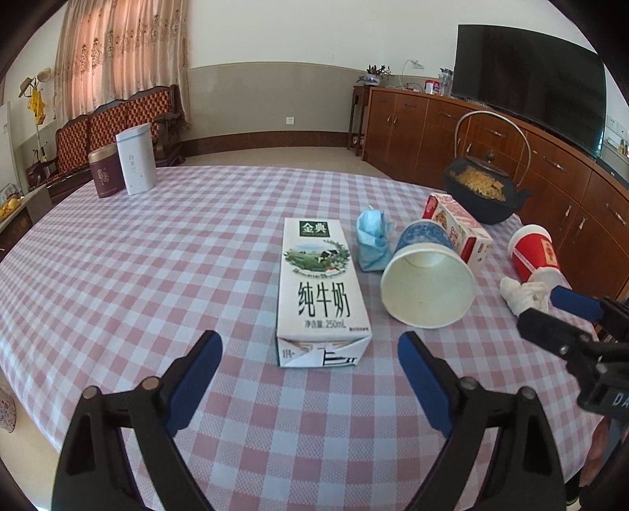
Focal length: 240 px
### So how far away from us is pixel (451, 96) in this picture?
Approx. 47 in.

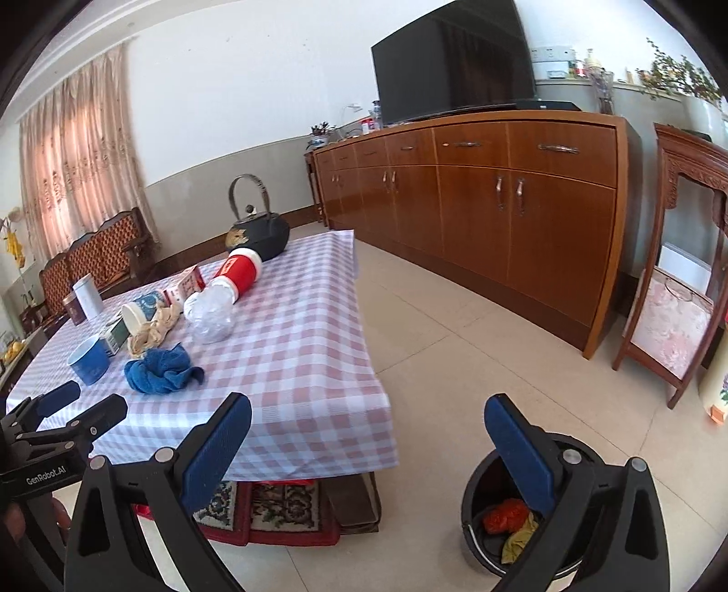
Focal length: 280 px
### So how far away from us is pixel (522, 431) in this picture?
Approx. 3 in.

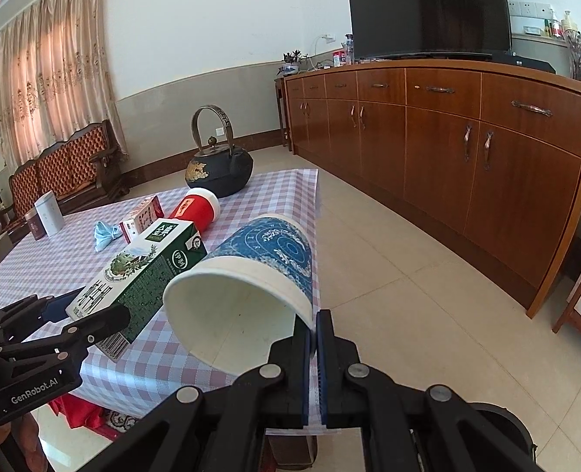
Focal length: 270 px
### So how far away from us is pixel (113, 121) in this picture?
Approx. 84 in.

